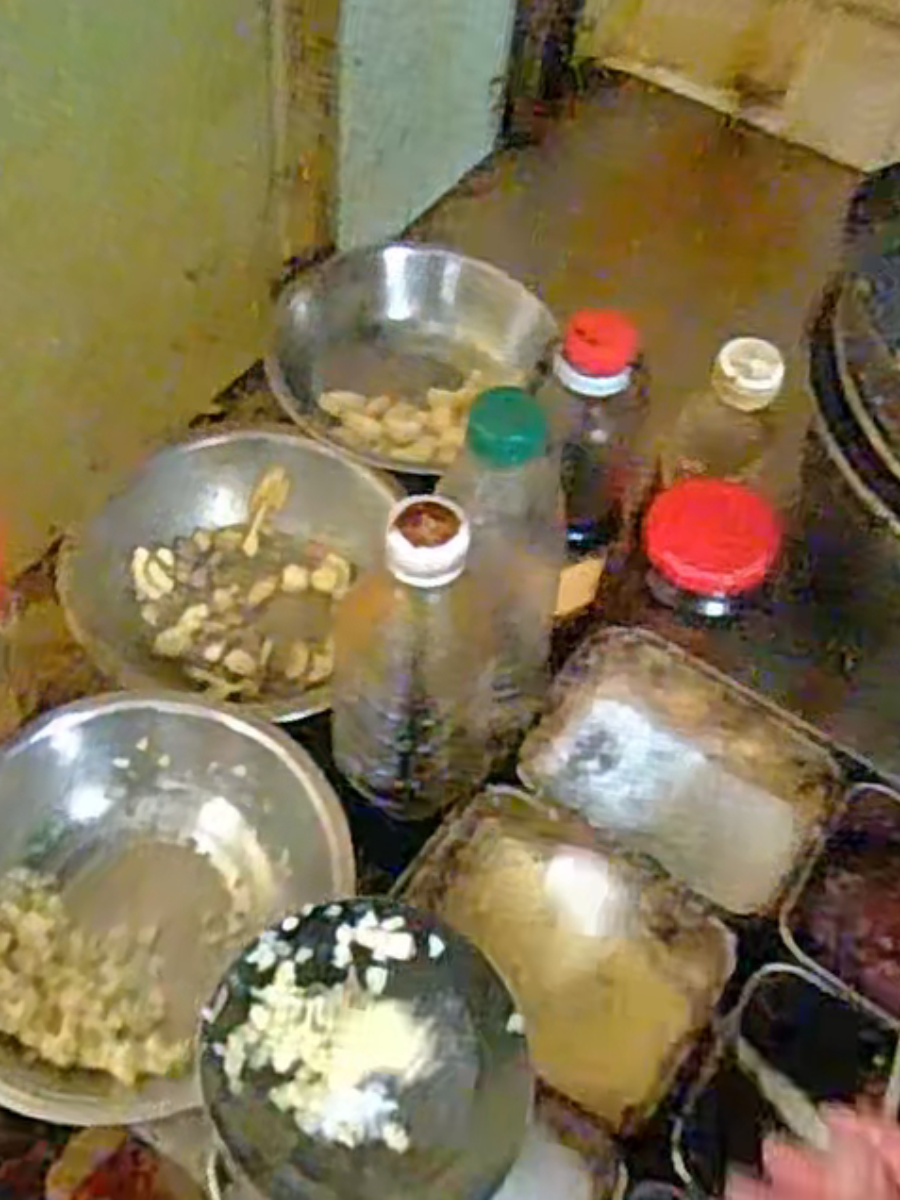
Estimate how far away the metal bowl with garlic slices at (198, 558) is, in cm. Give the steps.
Edge pixels: (60, 546), (331, 637)
Actual size ~ 16.1 cm
Size in pixels = sqrt((331 - 60)**2 + (637 - 546)**2) = 286 px
Focal length ~ 1280 px
Distance from the camera = focal length * actual size / size in pixels = 1280 * 16.1 / 286 = 72.1 cm
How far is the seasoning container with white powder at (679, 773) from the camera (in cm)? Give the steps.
Edge pixels: (552, 682), (813, 845)
Actual size ~ 15.7 cm
Size in pixels = sqrt((813 - 552)**2 + (845 - 682)**2) = 308 px
Distance from the camera = focal length * actual size / size in pixels = 1280 * 15.7 / 308 = 65.2 cm
